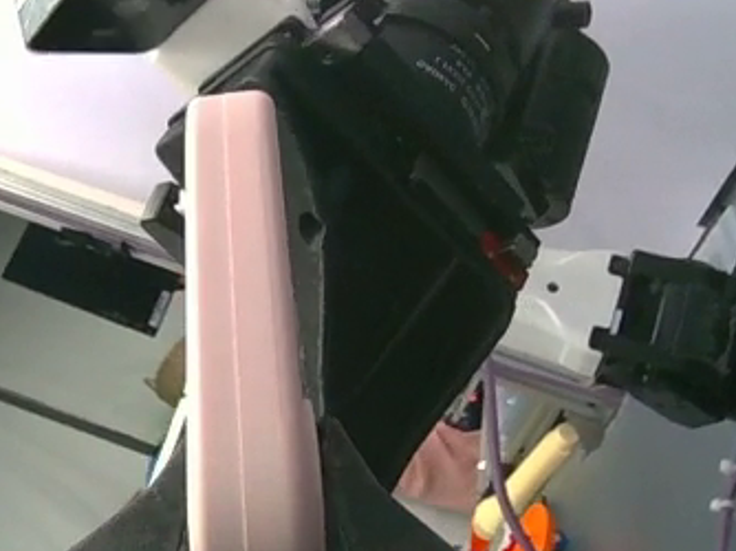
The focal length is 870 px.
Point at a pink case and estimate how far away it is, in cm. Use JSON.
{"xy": [250, 433], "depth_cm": 8.7}
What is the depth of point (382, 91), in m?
0.22
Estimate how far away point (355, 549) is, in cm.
8.8
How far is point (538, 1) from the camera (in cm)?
28.1
